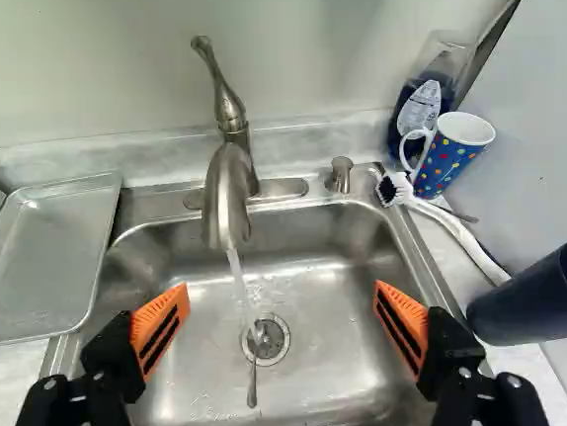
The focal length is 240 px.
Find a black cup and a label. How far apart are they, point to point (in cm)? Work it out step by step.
Black cup: at (538, 306), depth ≈ 24.9 cm
Label: at (420, 110), depth ≈ 41.7 cm
Offset in the image plane ≈ 30.2 cm
Depth offset = 41.7 − 24.9 = 16.8 cm
Straight-line distance = √(offset in the image plane² + depth offset²) = √(30.2² + 16.8²) = 34.6 cm
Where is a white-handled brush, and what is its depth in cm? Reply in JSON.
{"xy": [393, 189], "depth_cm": 44.3}
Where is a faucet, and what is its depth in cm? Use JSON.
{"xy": [231, 176], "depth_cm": 25.1}
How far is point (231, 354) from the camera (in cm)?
52.6
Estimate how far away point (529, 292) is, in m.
0.258
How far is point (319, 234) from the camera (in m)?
0.548
